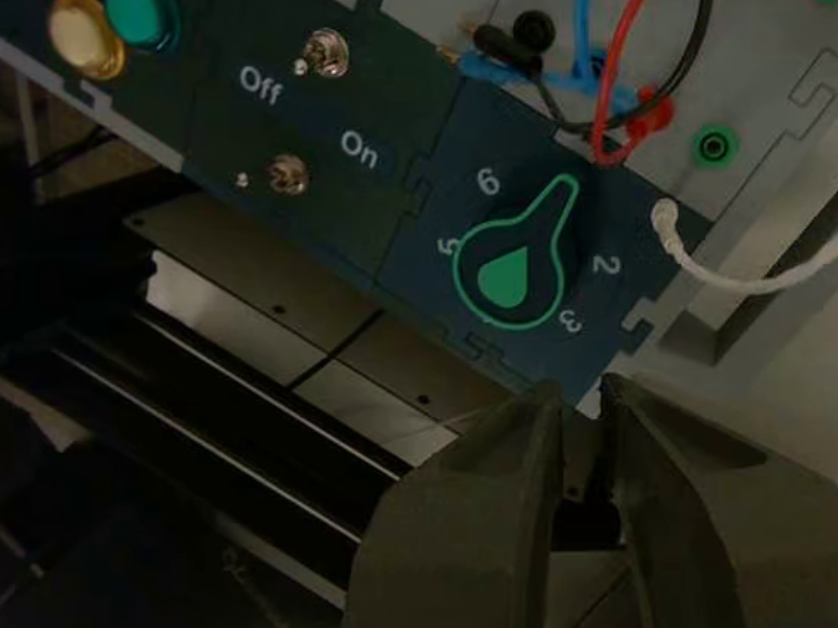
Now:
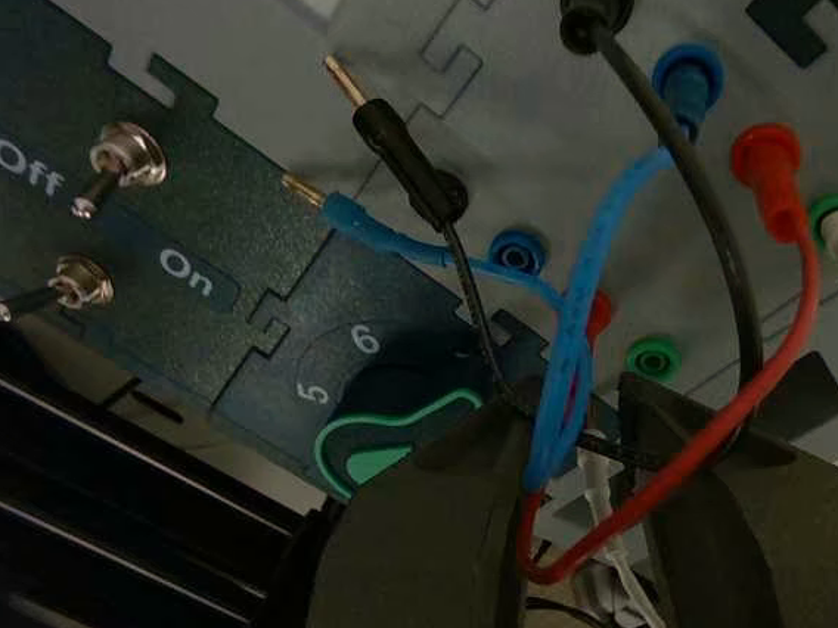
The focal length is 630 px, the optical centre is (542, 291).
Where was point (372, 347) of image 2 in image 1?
[494, 187]
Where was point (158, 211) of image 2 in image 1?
[341, 97]
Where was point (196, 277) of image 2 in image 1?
[366, 152]
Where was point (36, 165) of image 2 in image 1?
[266, 81]
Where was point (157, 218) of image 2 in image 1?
[340, 104]
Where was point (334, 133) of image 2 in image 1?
[459, 0]
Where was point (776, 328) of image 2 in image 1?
[811, 91]
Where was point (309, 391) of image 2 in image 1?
[447, 245]
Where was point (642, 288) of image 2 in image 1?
[694, 78]
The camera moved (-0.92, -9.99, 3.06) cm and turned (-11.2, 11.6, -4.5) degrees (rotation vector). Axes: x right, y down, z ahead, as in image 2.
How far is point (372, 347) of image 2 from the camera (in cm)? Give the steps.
In image 1: (494, 187)
Lens distortion: small
With the camera's turn undone = (494, 187) rotated by (11.2, -11.6, 4.5) degrees = (370, 39)
Shift in y = 39 − 347 = -308 px
Pixels from centre = 39 − 291 = -252 px
Depth = (focal length × move down − pixels from centre × move ahead) ÷ shift = (630 × (-9.99) − (-252) × 3.06) ÷ (-308) = (-6293.7 − (-771.12)) ÷ (-308) = -5522.58 ÷ (-308) = 17.9 cm
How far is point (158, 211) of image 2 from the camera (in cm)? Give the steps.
In image 1: (341, 97)
Lens distortion: small
With the camera's turn undone = (341, 97) rotated by (11.2, -11.6, 4.5) degrees = (186, -100)
Shift in y = -100 − 211 = -311 px
Pixels from centre = -100 − 291 = -391 px
Depth = (focal length × move down − pixels from centre × move ahead) ÷ shift = (630 × (-9.99) − (-391) × 3.06) ÷ (-311) = (-6293.7 − (-1196.46)) ÷ (-311) = -5097.24 ÷ (-311) = 16.4 cm
